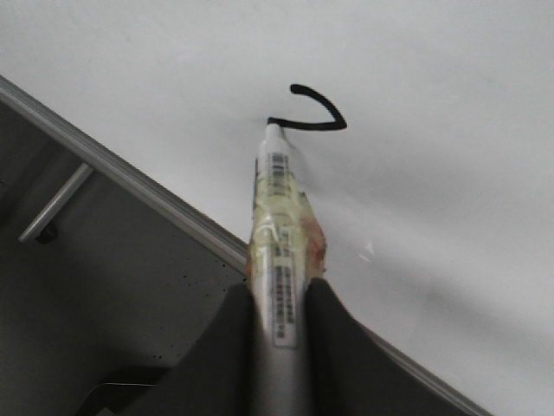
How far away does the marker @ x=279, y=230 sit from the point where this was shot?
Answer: Approx. 12.2 centimeters.
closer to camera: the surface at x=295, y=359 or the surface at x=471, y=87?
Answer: The surface at x=295, y=359.
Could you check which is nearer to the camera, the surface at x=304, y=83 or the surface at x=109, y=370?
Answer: The surface at x=304, y=83.
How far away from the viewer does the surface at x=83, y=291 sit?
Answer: Approx. 111.3 centimeters.
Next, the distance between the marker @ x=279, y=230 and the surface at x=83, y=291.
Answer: Approx. 114.0 centimeters.
